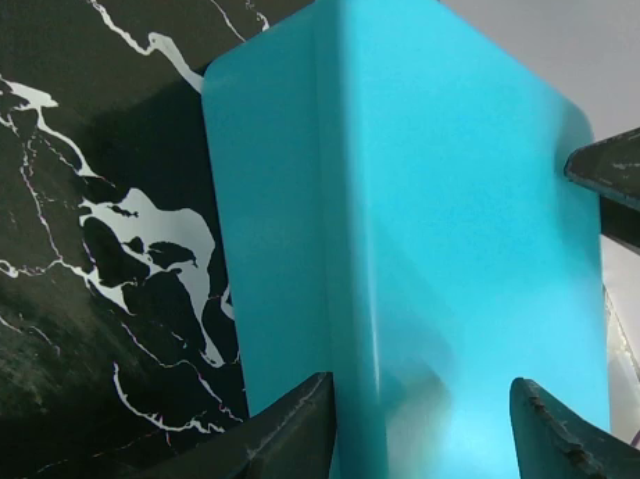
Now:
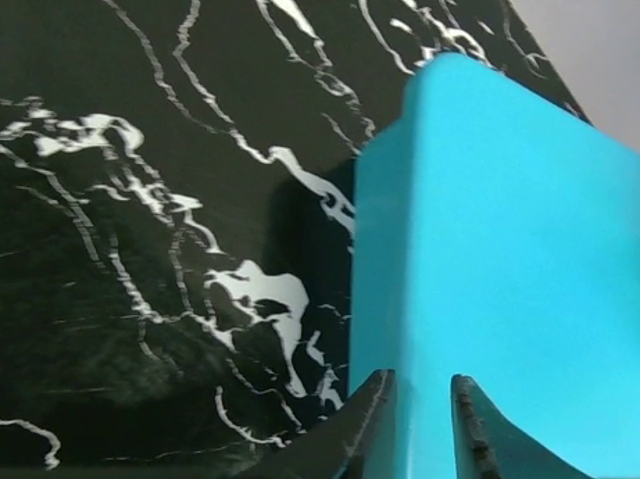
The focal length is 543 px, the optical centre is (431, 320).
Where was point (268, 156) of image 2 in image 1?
[147, 45]
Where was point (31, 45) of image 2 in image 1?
out of view
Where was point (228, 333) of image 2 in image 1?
[118, 290]
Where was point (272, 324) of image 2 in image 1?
[175, 275]
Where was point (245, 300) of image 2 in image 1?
[135, 244]
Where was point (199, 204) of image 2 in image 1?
[52, 102]
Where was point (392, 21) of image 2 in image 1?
out of view
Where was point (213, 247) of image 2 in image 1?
[83, 168]
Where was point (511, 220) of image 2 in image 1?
[470, 147]
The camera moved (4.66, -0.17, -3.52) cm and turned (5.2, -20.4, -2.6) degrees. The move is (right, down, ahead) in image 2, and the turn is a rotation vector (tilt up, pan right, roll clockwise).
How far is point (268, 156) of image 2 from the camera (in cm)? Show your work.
Match in image 1: (147, 45)
Lens distortion: small
Corrected for the turn = (147, 45) rotated by (-5.2, 20.4, 2.6) degrees = (378, 122)
Parallax in x = 378 − 268 = 110 px
Pixels from centre = 378 − 431 = -53 px
Depth = (focal length × move right − pixels from centre × move ahead) ÷ parallax = (543 × 4.66 − (-53) × (-3.52)) ÷ 110 = (2530.38 − 186.56) ÷ 110 = 2343.82 ÷ 110 = 21.3 cm
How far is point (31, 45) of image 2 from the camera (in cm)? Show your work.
Match in image 1: out of view, so can't triangulate
Depth by eye ≈ 17.3 cm
